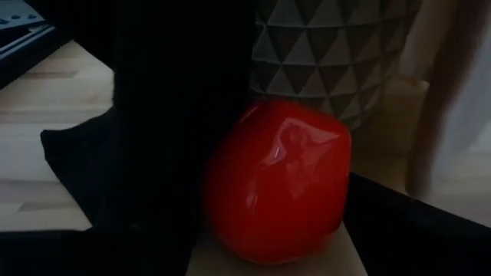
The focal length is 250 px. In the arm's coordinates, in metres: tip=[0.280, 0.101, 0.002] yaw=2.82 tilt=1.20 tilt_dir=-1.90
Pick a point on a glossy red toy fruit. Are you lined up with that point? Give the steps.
Glossy red toy fruit: pixel (278, 180)
Spot straight below the gripper: (270, 183)
Offset right in the image ≈ -0.002 m
Offset up in the image ≈ -0.023 m
Image right, in the arm's axes = (cos(yaw), sin(yaw)) = (cos(2.82), sin(2.82)) = (-0.949, 0.316)
Image up, in the arm's axes = (-sin(yaw), cos(yaw)) = (-0.316, -0.949)
Move = offset right × image right + offset up × image up = -0.002 × (-0.949, 0.316) + (-0.023) × (-0.316, -0.949) = (0.009, 0.021) m
New position = tip + move = (0.280, 0.101) + (0.009, 0.021) = (0.289, 0.122) m
Length of the move = √(0.009² + 0.021²) = 0.023 m
Lined up (within 0.02 m)? 0.023 ≥ 0.02, so no
